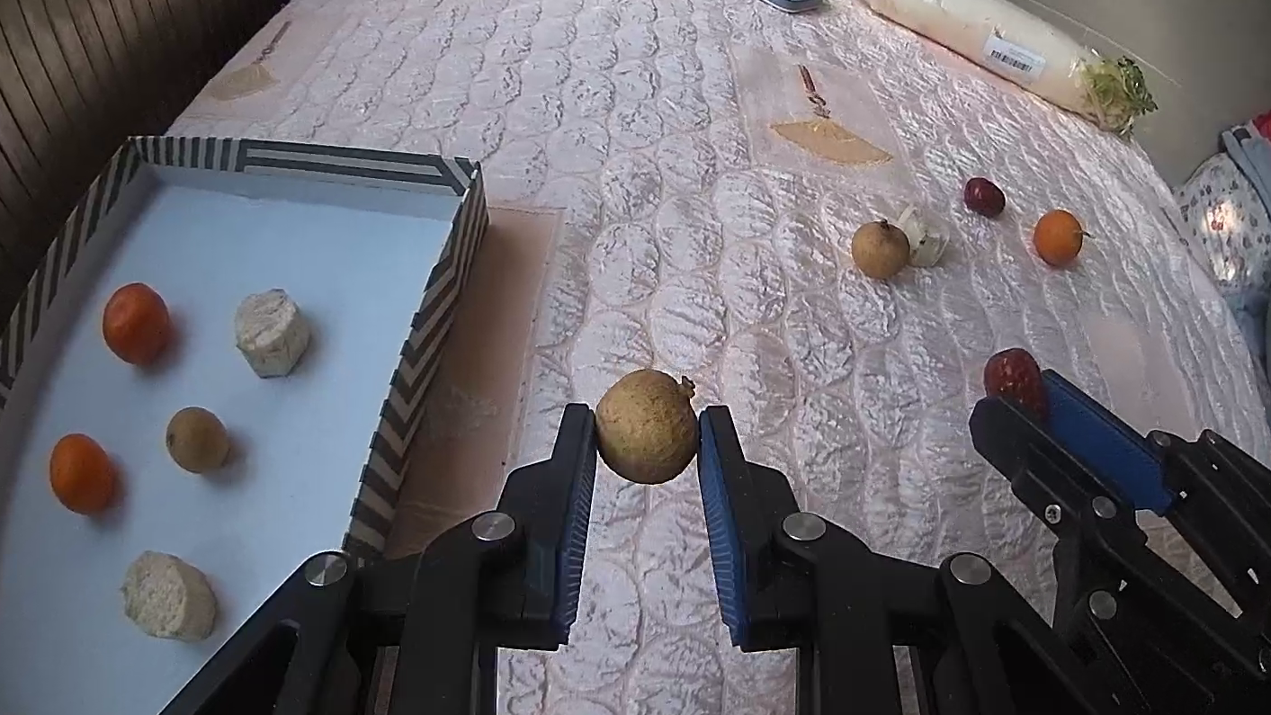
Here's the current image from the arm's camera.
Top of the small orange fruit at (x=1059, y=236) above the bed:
2.8 centimeters
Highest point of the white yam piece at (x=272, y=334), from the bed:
2.0 centimeters
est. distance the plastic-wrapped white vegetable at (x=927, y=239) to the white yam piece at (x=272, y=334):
28.3 centimeters
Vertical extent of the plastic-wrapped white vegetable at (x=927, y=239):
1.8 centimeters
